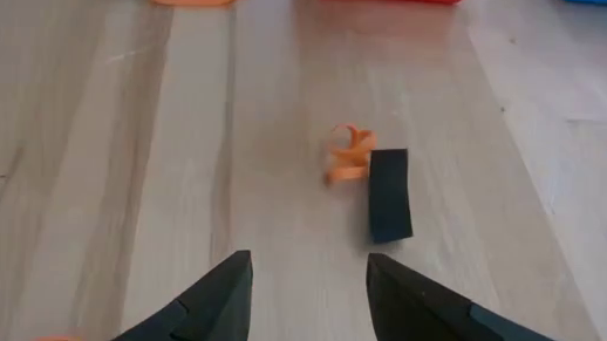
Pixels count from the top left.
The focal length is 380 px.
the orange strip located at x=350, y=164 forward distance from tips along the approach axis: 0.119 m
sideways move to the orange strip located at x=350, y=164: 0.033 m right
